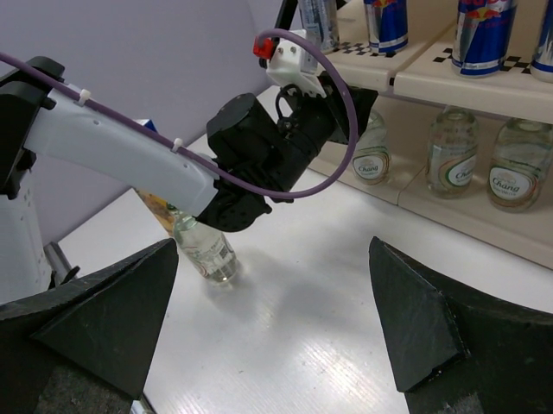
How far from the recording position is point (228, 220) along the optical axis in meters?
0.397

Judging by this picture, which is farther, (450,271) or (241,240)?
(241,240)

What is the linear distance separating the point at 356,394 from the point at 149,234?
494 mm

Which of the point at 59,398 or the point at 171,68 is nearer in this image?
the point at 59,398

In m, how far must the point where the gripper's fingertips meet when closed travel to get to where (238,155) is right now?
0.231

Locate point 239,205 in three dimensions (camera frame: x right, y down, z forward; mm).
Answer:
(-50, 0, 388)

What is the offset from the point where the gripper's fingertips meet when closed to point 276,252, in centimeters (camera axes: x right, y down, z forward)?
(-0.6, 5.9, 41.8)

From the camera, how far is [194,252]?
48.9 centimetres

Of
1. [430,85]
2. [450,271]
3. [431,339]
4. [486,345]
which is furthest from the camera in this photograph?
[450,271]

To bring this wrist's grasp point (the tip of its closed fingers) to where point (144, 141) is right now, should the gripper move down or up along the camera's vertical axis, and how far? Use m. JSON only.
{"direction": "up", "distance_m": 0.079}

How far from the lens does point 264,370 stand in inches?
17.24

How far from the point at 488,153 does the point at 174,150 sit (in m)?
0.481

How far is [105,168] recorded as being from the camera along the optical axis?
31.9 cm

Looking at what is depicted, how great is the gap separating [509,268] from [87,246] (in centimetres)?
76.6

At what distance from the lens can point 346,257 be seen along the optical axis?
523 millimetres

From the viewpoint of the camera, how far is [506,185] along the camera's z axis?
0.441 meters

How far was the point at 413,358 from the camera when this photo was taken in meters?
0.097

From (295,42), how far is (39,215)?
2.240 feet

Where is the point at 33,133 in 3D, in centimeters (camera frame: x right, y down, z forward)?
(-21.0, -6.1, 28.2)

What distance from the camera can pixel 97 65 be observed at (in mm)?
687

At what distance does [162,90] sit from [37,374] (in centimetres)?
83.1

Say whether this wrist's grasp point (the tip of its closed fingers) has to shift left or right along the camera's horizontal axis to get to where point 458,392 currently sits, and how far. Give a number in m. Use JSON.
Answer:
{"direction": "right", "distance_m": 0.043}

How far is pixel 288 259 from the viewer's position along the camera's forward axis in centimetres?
55.1

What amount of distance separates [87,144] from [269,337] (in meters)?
0.328

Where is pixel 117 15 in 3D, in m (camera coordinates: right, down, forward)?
(-0.336, -0.387, 0.680)

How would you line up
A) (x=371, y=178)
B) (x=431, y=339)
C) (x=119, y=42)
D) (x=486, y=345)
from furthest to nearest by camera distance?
(x=119, y=42)
(x=371, y=178)
(x=431, y=339)
(x=486, y=345)

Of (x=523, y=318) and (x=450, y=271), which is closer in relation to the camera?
(x=523, y=318)
